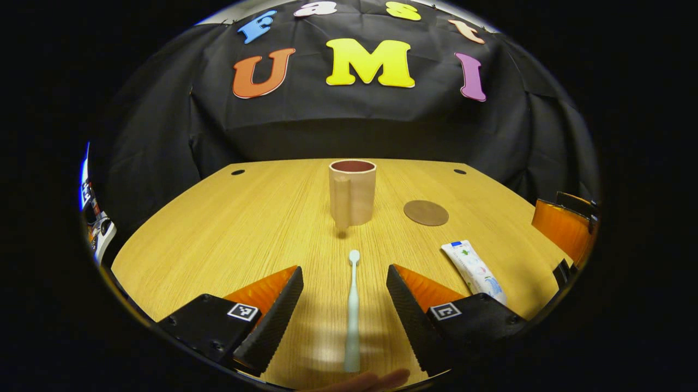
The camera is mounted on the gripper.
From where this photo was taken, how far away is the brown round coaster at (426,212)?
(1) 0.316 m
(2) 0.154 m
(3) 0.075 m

(1) 0.316 m

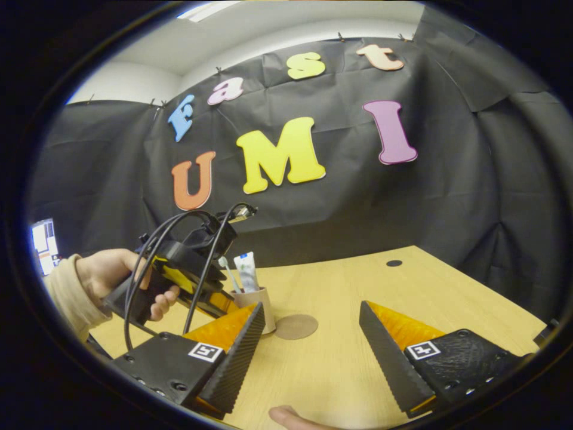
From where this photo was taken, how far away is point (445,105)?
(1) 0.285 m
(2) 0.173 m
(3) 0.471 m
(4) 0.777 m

(3) 0.471 m

